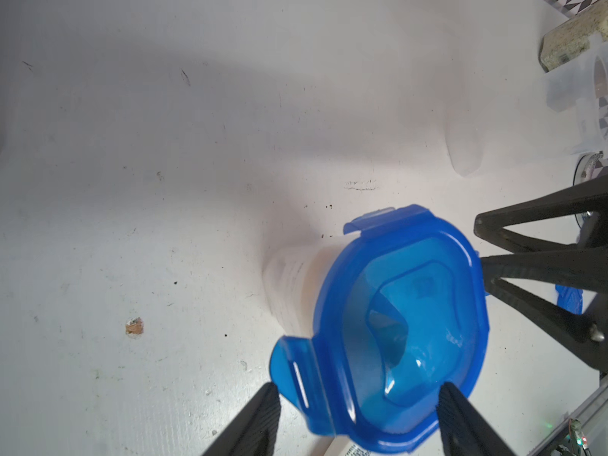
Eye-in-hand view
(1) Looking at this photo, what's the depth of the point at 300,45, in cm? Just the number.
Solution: 23.9
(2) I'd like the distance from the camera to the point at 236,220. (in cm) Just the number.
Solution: 21.5
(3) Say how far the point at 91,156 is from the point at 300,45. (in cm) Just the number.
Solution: 17.8
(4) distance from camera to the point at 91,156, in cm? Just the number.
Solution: 18.9
